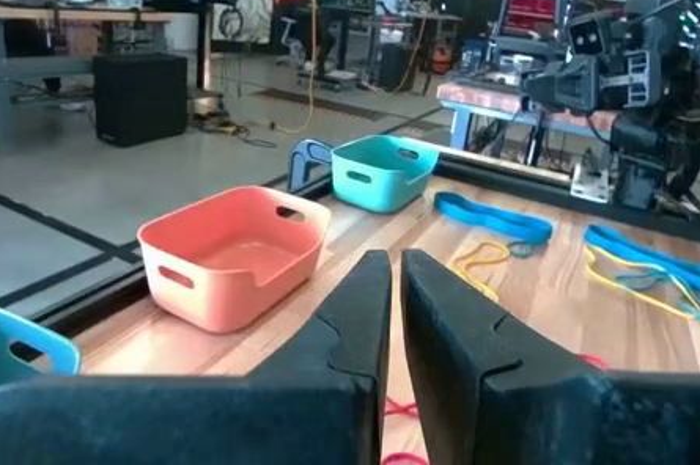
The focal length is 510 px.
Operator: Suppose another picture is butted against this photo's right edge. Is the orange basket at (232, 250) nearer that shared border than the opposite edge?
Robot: No.
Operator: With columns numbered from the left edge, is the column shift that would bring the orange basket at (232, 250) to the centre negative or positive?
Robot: Positive.
